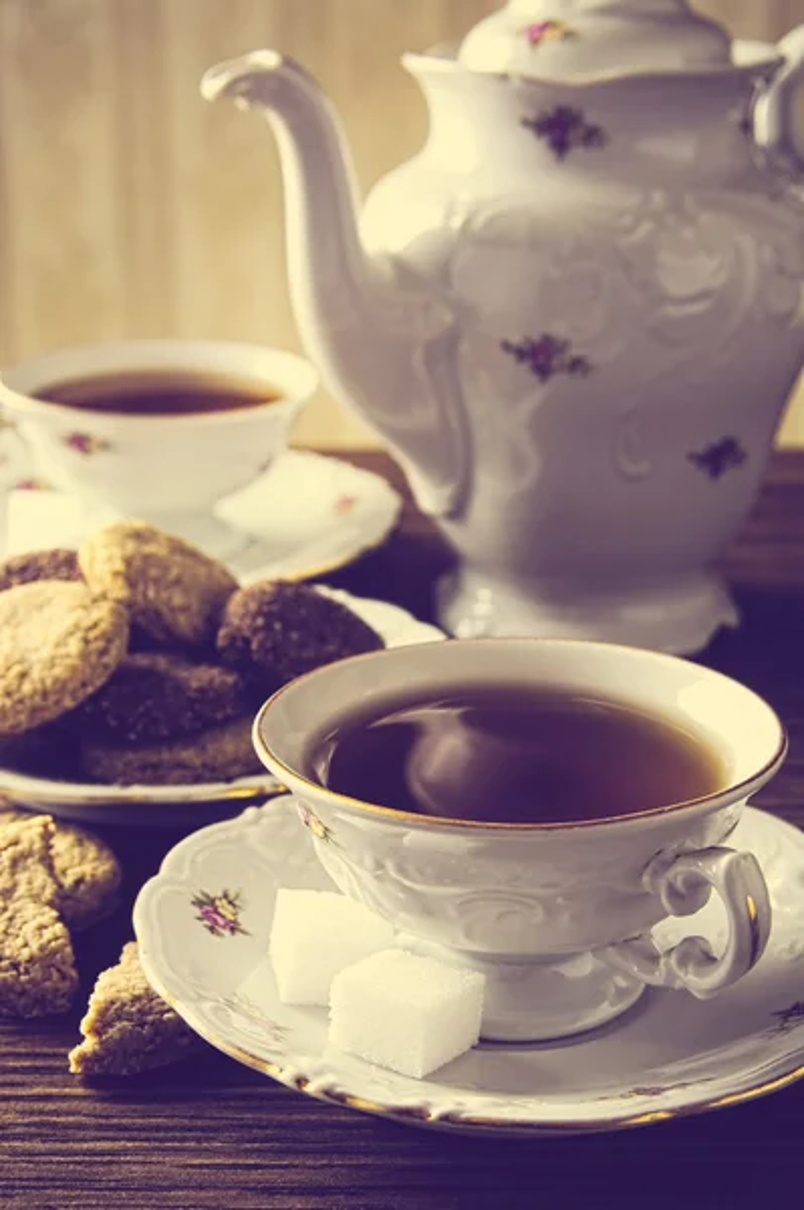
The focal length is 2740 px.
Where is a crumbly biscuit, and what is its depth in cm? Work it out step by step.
Pixel: (176, 759)
Endpoints: (85, 767), (252, 751)
Size in the image = sqrt((252 - 85)^2 + (767 - 751)^2) = 168 px
True size ≈ 3.7 cm
Depth = focal length * true size / size in the image = 2740 * 3.7 / 168 = 60.3 cm
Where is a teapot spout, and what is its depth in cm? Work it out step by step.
Pixel: (355, 285)
Endpoints: (254, 51), (452, 511)
Size in the image = sqrt((452 - 254)^2 + (511 - 51)^2) = 501 px
True size ≈ 13.0 cm
Depth = focal length * true size / size in the image = 2740 * 13.0 / 501 = 71.1 cm
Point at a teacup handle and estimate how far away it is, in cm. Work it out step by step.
Pixel: (688, 900)
Endpoints: (651, 985), (754, 858)
Size in the image = sqrt((754 - 651)^2 + (985 - 858)^2) = 164 px
True size ≈ 3.0 cm
Depth = focal length * true size / size in the image = 2740 * 3.0 / 164 = 50.1 cm
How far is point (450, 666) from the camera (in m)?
0.567
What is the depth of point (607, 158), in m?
0.707
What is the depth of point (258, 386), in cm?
84.8
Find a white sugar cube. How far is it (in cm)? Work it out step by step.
Pixel: (406, 1011)
Endpoints: (331, 1009), (480, 1013)
Size in the image = sqrt((480 - 331)^2 + (1013 - 1009)^2) = 149 px
True size ≈ 2.7 cm
Depth = focal length * true size / size in the image = 2740 * 2.7 / 149 = 49.7 cm
